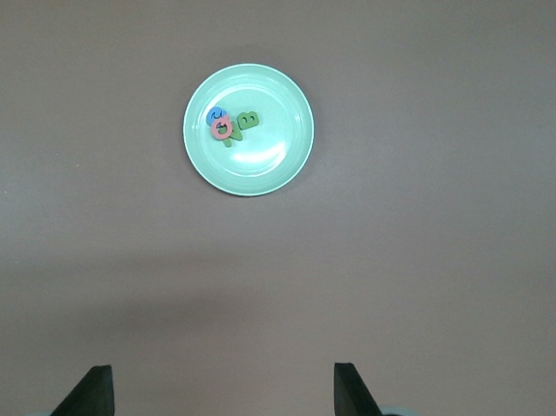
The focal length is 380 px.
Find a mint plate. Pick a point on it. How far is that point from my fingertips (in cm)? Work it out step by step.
Where the fingertips would meet: at (223, 370), depth ≈ 16.4 cm
Mint plate: at (270, 167), depth ≈ 58.7 cm
Ahead = object depth - fingertip depth = 58.7 - 16.4 = 42.3 cm
Right of the fingertips ≈ 4.6 cm
Down from the fingertips ≈ -16.3 cm
Distance = sqrt(ahead^2 + right^2 + down^2) = sqrt(42.3^2 + 4.6^2 + (-16.3)^2) = 45.6 cm
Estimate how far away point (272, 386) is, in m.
0.620
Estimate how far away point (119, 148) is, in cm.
59.3
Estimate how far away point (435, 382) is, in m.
0.619
